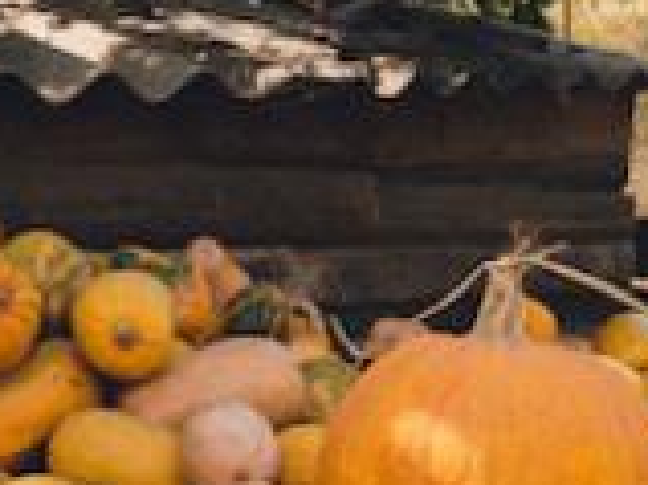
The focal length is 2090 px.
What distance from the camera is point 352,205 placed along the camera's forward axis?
7.90 meters

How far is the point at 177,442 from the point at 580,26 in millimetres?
28960

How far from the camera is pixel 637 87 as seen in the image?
864 centimetres

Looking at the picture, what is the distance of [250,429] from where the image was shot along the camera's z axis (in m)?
5.48

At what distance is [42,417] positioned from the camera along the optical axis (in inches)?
222

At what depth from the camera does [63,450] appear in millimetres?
5501

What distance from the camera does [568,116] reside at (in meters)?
8.59

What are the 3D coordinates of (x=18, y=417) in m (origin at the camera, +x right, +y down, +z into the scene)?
(-0.83, 0.47, 5.60)

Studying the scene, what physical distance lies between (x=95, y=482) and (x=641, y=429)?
74.8 inches

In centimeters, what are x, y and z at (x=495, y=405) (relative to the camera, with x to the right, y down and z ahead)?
(31, 30, 384)

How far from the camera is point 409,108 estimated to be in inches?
316

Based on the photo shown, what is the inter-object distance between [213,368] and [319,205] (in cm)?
203

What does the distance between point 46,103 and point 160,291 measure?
158cm

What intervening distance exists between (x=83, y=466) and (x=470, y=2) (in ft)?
18.1

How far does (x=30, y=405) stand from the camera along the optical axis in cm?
563

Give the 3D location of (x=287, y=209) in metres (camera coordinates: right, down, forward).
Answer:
(-0.14, -0.12, 7.74)

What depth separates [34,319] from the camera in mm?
5637
